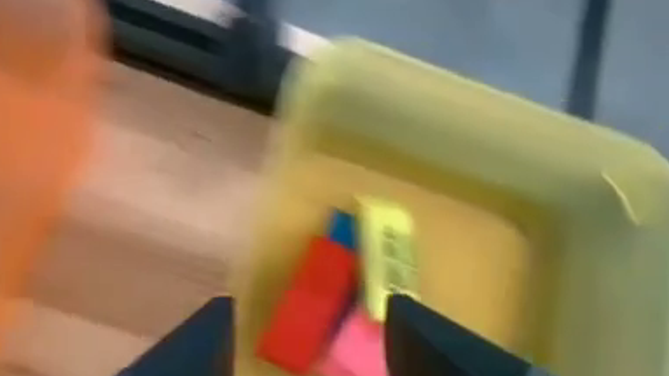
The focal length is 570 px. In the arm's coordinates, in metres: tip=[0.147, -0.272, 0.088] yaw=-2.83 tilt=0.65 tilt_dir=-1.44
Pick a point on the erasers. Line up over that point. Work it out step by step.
Erasers: pixel (339, 299)
Spot straight below the gripper: (257, 348)
Offset right in the image ≈ 0.027 m
Offset up in the image ≈ 0.016 m
Image right, in the arm's axes = (cos(yaw), sin(yaw)) = (cos(-2.83), sin(-2.83)) = (-0.952, -0.307)
Image up, in the arm's axes = (-sin(yaw), cos(yaw)) = (0.307, -0.952)
Move = offset right · image right + offset up · image up = 0.027 · (-0.952, -0.307) + 0.016 · (0.307, -0.952) = (-0.021, -0.024) m
Target = tip + move = (0.147, -0.272) + (-0.021, -0.024) = (0.126, -0.296) m
Distance to move = √((-0.021)² + (-0.024)²) = 0.032 m
Lined up before moving (within 0.02 m)? 0.032 ≥ 0.02, so no
